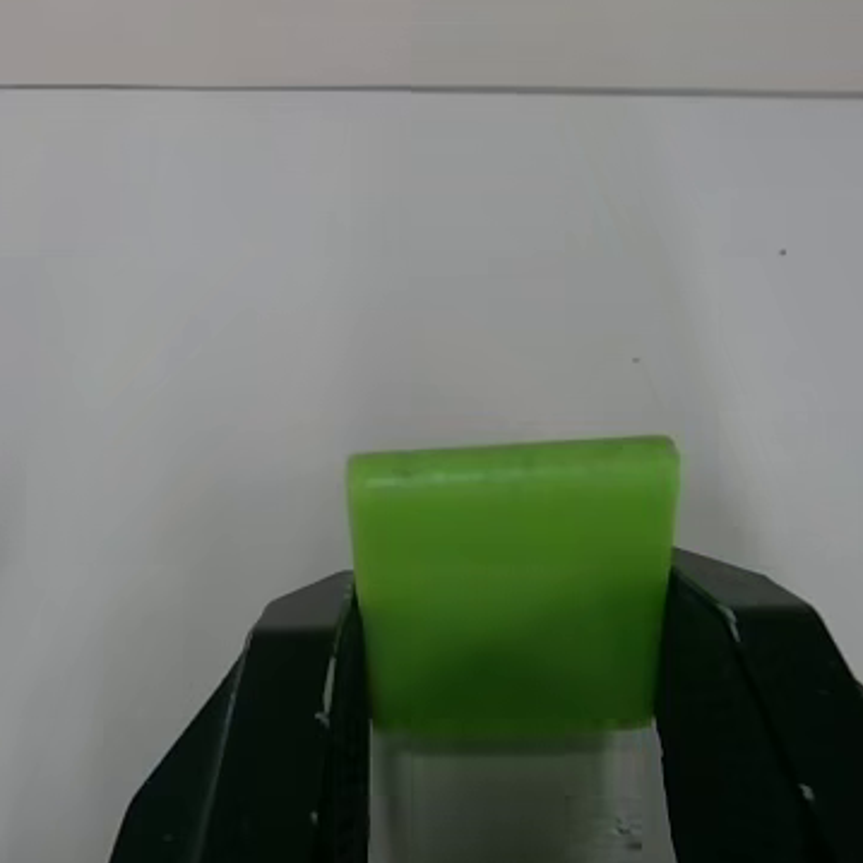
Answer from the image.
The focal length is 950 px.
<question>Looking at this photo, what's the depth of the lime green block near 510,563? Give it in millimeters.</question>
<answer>Estimated at 84 millimeters.</answer>
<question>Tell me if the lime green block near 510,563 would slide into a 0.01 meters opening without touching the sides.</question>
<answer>no</answer>
